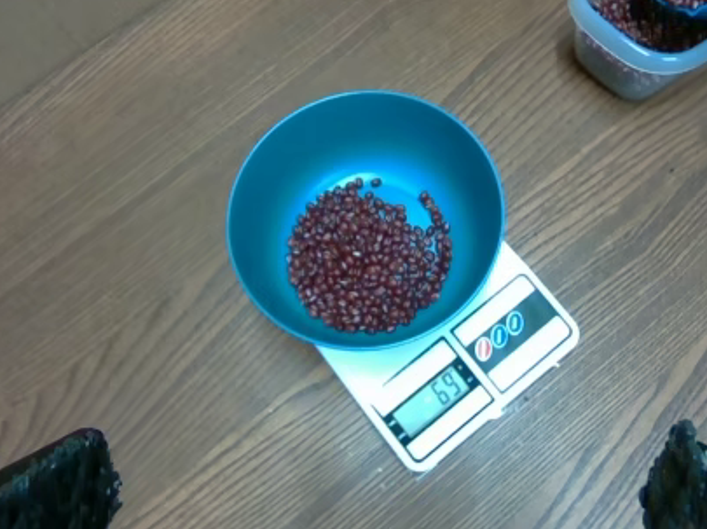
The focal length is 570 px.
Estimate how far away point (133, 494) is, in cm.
39.2
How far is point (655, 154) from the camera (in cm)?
45.1
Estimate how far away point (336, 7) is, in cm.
51.9
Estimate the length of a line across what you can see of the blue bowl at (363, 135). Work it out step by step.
True span: about 16.7 cm
Opposite edges: (227, 219), (503, 219)
Span in the image = 503 - 227 = 276 px
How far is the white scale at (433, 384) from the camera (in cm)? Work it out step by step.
True span: about 15.2 cm
Opposite edges: (367, 413), (543, 284)
Span in the image = sqrt((543 - 367)^2 + (413 - 284)^2) = 218 px
Distance = focal length * true span / span in the image = 570 * 15.2 / 218 = 39.7 cm
